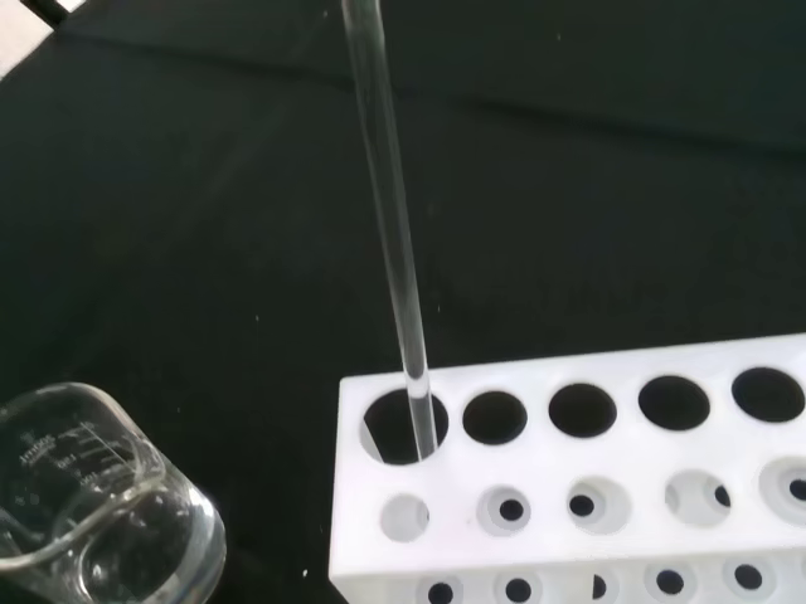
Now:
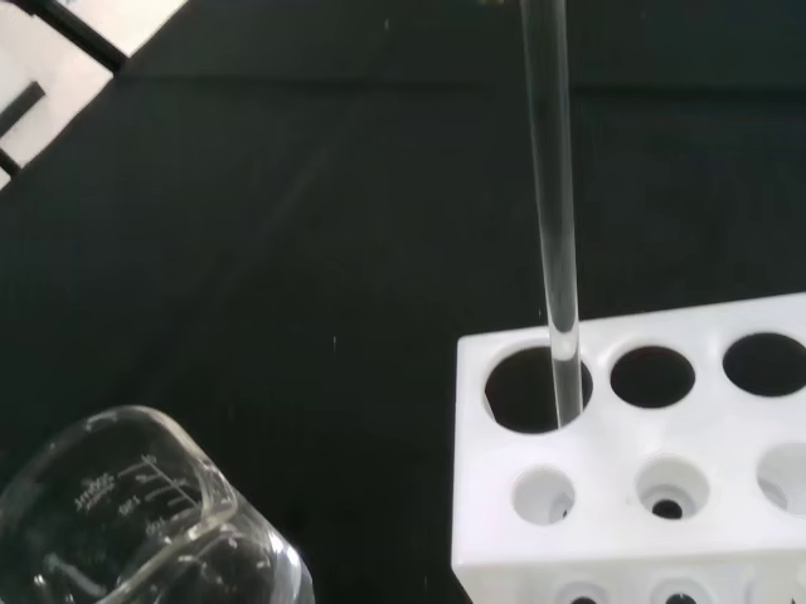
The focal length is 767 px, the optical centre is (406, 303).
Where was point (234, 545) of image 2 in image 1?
[160, 501]
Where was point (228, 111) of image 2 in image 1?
[167, 83]
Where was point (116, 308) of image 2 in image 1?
[51, 271]
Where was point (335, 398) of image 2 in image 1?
[253, 372]
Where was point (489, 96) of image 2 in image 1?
[413, 100]
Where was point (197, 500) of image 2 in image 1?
[126, 459]
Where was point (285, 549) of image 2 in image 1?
[202, 502]
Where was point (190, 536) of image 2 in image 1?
[125, 497]
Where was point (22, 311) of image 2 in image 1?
out of view
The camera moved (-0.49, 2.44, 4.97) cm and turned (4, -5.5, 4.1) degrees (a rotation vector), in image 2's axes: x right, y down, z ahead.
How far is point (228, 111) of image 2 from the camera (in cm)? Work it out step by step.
In image 1: (167, 83)
Lens distortion: small
Corrected for the turn = (167, 83) rotated by (-4, 5.5, -4.1) degrees = (236, 159)
Disparity in y = 159 - 111 = 48 px
Pixels from centre = 159 - 303 = -144 px
Depth = (focal length * move down - pixels from centre * move ahead) / disparity = (767 * 2.44 - (-144) * 4.97) / 48 = (1871.48 - (-715.68)) / 48 = 2587.16 / 48 = 53.9 cm
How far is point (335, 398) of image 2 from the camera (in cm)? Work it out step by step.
In image 1: (253, 372)
Lens distortion: small
Corrected for the turn = (253, 372) rotated by (-4, 5.5, -4.1) degrees = (334, 433)
Disparity in y = 433 - 398 = 35 px
Pixels from centre = 433 - 303 = 130 px
Depth = (focal length * move down - pixels from centre * move ahead) / disparity = (767 * 2.44 - 130 * 4.97) / 35 = (1871.48 - 646.1) / 35 = 1225.38 / 35 = 35.0 cm
